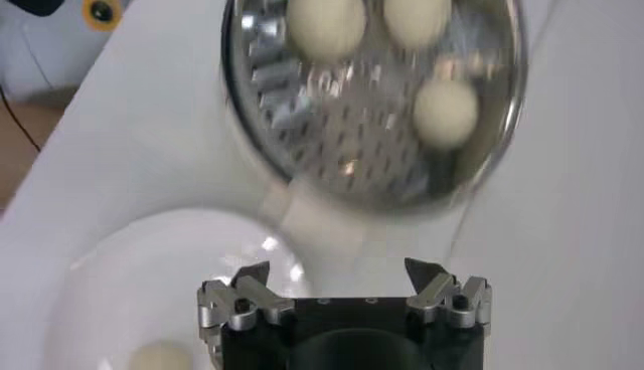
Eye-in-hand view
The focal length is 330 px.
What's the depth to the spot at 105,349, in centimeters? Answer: 39.6cm
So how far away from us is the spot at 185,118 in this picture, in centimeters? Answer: 41.9cm
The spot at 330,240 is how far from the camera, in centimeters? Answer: 50.6cm
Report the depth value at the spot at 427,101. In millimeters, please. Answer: 346mm
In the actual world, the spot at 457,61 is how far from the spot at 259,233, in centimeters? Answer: 32.3cm
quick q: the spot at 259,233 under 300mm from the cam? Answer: no
